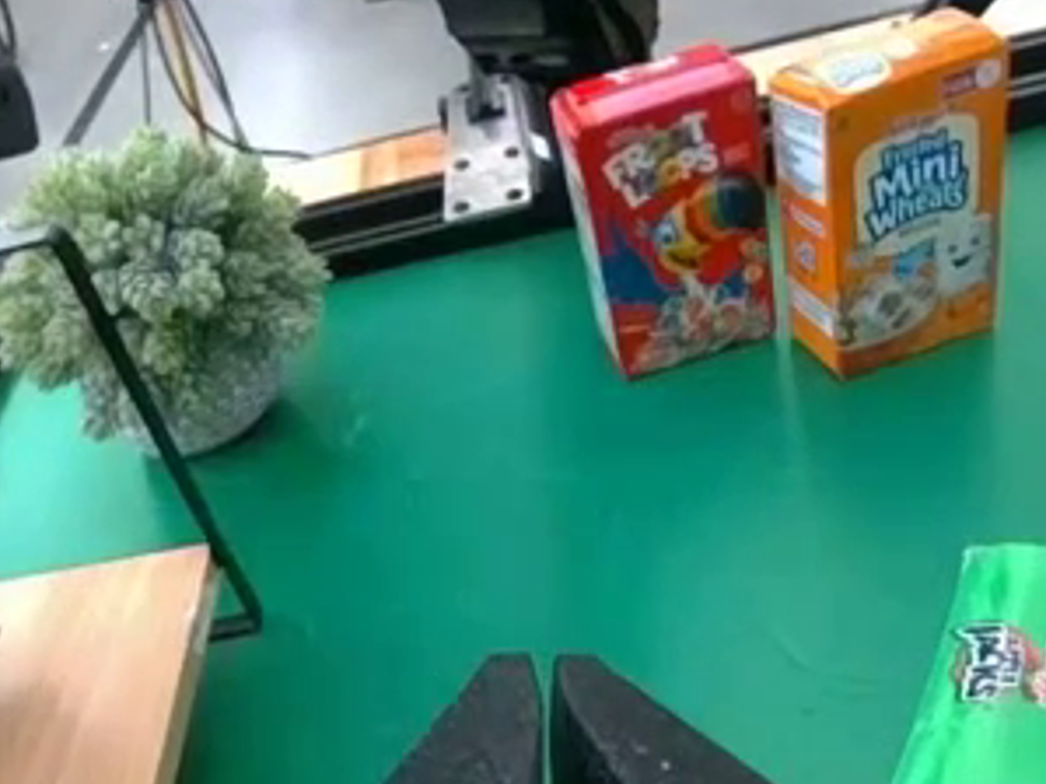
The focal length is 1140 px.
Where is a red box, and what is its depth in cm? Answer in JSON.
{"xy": [659, 127], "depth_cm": 43.4}
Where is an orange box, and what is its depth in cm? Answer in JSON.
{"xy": [893, 89], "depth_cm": 39.5}
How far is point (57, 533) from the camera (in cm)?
52.8
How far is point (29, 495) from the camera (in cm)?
55.9
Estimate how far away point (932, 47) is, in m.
0.399
